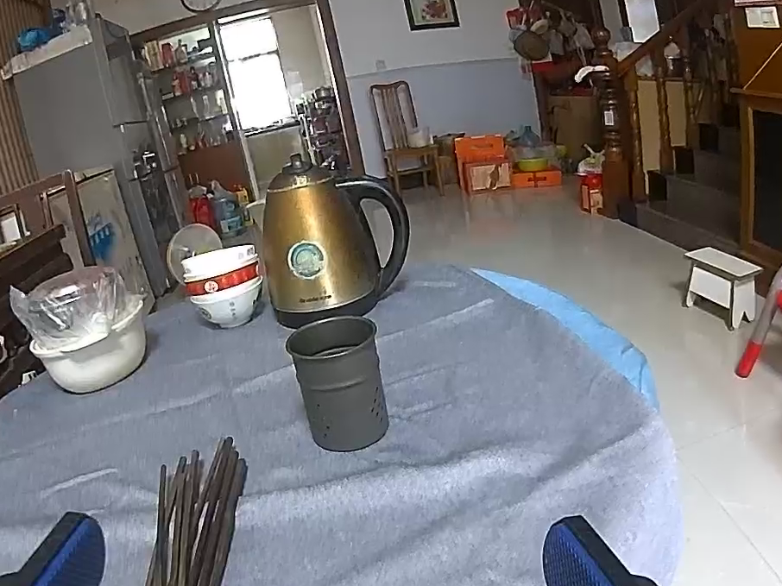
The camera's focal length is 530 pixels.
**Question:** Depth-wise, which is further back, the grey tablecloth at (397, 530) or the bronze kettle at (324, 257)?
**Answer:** The bronze kettle.

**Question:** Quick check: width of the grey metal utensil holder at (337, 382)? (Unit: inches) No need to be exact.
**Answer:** 3 in.

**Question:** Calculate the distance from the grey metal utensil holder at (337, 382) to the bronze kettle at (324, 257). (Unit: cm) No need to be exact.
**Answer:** 29 cm.

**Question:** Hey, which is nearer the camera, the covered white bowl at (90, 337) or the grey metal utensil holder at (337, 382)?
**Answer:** The grey metal utensil holder.

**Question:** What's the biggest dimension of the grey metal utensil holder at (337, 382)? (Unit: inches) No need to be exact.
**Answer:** 5 in.

